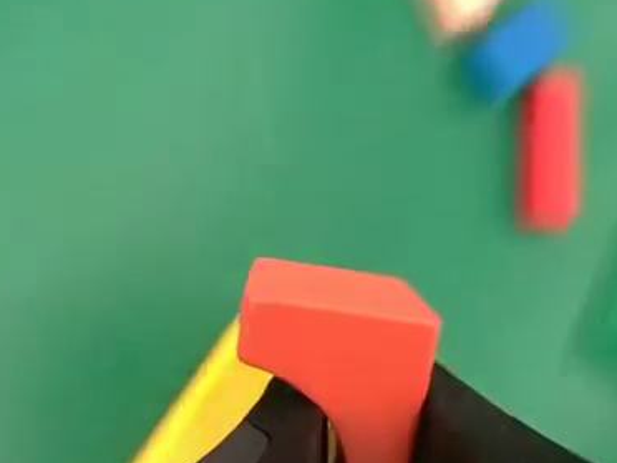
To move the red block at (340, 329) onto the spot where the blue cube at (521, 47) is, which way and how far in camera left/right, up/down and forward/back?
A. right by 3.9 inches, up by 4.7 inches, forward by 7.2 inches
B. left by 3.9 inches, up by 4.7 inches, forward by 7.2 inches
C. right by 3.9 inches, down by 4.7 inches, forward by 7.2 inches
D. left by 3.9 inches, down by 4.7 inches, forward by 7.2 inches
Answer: A. right by 3.9 inches, up by 4.7 inches, forward by 7.2 inches
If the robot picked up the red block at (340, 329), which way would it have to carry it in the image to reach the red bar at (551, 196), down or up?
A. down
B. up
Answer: B. up
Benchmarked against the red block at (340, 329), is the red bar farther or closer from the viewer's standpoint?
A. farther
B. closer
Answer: A. farther
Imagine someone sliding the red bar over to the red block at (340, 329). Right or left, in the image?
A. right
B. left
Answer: B. left
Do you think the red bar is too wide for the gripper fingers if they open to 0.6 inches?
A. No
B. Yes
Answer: B. Yes
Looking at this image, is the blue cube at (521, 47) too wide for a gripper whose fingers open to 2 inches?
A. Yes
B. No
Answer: B. No
